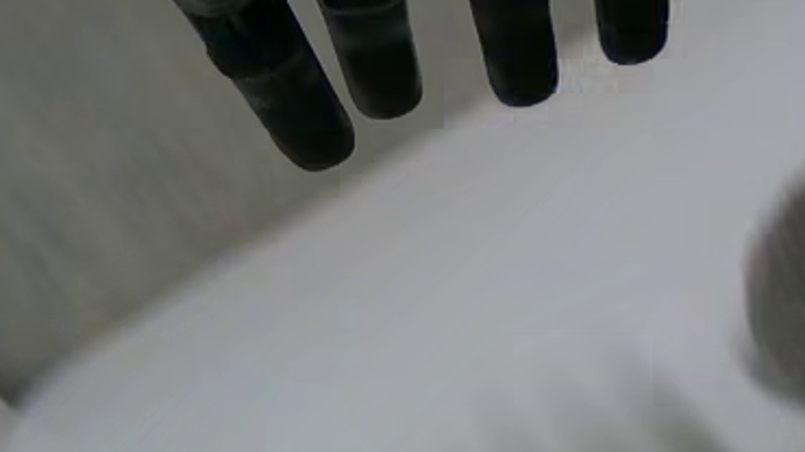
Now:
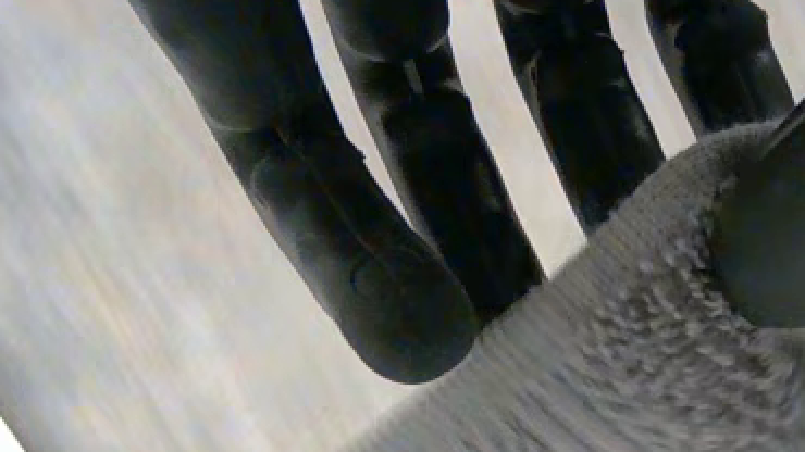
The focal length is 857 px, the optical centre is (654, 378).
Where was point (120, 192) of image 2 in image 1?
out of view
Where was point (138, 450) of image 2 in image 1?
out of view
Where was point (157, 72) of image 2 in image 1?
out of view
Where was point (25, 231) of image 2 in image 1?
out of view
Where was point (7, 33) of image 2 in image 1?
out of view
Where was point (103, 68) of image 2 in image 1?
out of view
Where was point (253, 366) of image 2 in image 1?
[79, 143]
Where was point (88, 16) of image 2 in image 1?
out of view
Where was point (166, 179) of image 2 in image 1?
out of view
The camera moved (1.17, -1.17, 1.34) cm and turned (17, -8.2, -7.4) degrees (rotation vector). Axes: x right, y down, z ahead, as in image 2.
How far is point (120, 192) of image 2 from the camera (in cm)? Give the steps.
Same point in image 1: out of view, so can't triangulate
Depth: about 60.4 cm
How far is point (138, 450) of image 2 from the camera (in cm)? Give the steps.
Same point in image 1: out of view, so can't triangulate
Depth: about 64.9 cm
